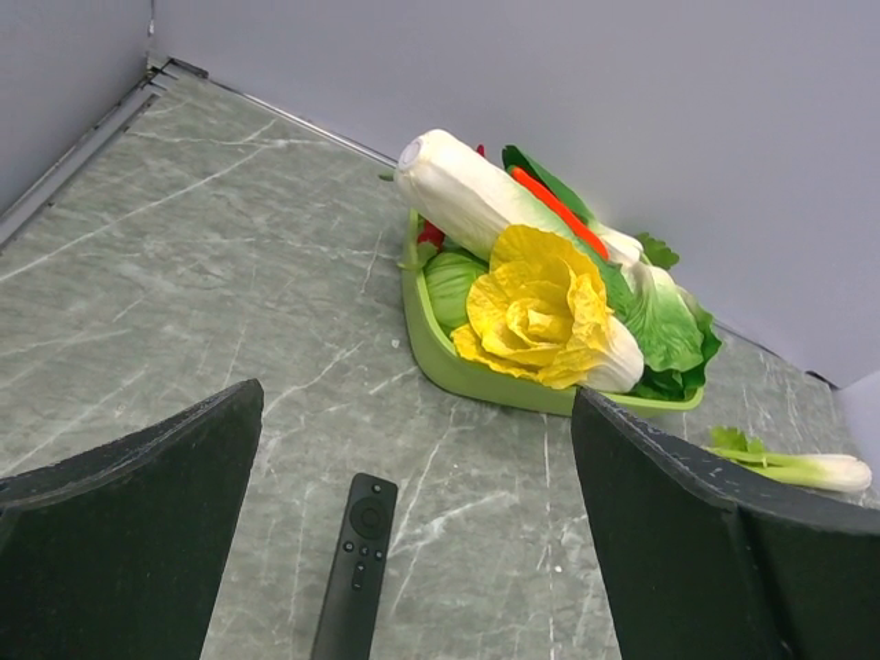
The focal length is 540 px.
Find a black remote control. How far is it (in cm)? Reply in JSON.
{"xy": [347, 624], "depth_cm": 36.6}
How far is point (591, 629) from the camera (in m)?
0.46
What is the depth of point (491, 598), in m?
0.43
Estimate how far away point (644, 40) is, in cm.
59.2
